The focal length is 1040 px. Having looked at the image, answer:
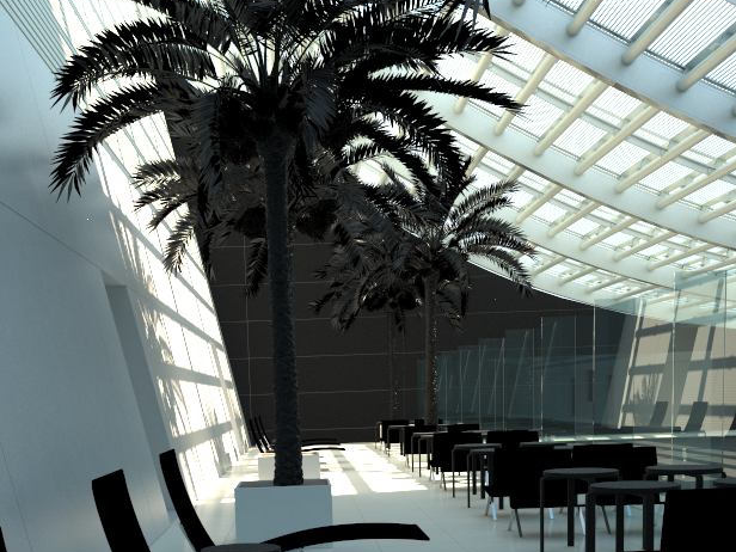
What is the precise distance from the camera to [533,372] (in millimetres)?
19286

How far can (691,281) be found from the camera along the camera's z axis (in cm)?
1090

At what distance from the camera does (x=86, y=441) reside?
9237mm

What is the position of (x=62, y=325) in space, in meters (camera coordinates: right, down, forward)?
(-2.84, 0.43, 9.73)

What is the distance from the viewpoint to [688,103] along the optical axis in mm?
17853

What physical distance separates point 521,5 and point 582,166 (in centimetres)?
614

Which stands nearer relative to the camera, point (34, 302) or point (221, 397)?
point (34, 302)

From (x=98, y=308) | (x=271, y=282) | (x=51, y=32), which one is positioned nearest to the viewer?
(x=271, y=282)

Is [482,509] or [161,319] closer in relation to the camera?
[482,509]

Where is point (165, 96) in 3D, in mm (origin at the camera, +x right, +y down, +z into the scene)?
(-2030, -1743, 11016)

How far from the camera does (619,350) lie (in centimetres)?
1366

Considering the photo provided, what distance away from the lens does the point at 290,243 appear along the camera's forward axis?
17.2 meters

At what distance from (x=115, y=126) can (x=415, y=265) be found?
1335 cm

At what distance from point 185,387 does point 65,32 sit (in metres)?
6.27

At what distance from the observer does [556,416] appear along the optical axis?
16369 mm

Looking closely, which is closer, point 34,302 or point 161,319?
point 34,302

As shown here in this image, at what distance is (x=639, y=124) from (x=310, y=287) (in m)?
17.7

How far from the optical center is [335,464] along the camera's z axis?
79.3ft

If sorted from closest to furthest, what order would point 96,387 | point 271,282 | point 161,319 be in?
point 96,387
point 271,282
point 161,319

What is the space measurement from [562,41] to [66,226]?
934 cm

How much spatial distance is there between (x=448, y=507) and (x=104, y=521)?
944 cm

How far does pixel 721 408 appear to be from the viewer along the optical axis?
425 inches

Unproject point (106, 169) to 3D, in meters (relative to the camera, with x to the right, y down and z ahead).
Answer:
(-4.00, -1.60, 16.56)
